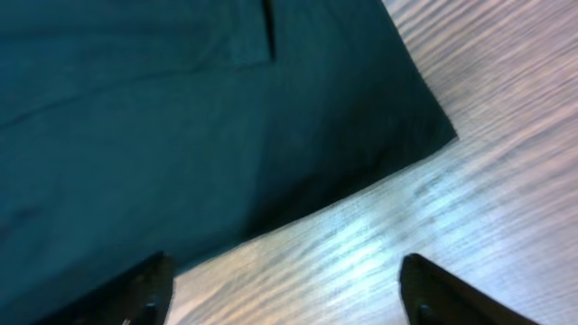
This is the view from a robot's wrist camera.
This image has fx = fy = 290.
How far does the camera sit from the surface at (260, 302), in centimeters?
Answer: About 21.4 centimeters
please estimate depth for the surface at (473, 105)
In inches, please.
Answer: About 5.7 inches
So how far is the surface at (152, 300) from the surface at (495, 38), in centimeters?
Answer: About 17.3 centimeters
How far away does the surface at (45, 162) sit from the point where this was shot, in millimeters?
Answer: About 203 millimeters
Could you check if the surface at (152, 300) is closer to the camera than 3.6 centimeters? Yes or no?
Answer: No
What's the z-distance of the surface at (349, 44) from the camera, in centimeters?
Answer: About 14.5 centimeters
